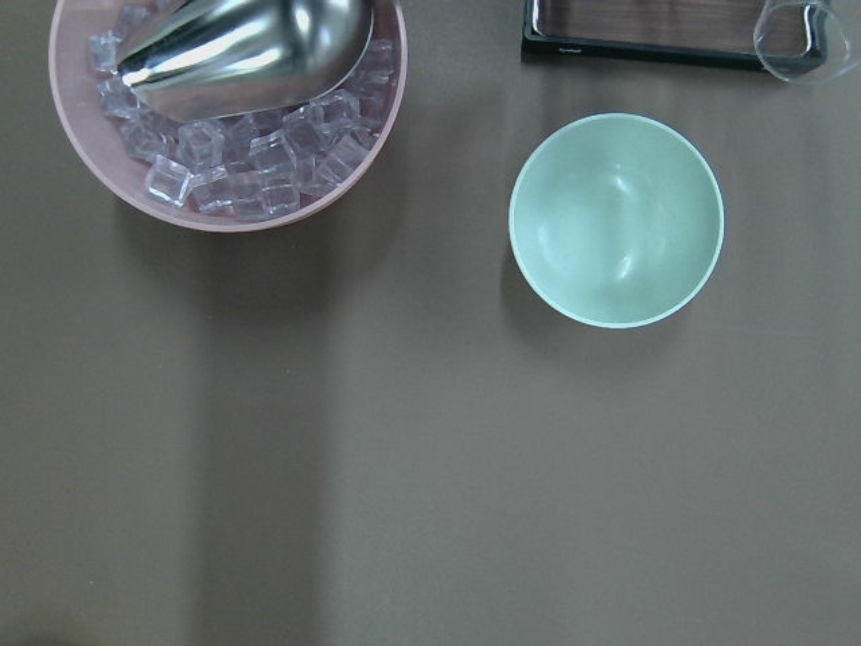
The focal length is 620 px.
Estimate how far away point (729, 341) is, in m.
0.447
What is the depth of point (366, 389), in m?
0.440
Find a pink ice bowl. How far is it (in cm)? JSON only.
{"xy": [94, 162], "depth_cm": 34.8}
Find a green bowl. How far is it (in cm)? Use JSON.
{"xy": [616, 221], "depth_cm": 43.9}
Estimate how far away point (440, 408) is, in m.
0.441
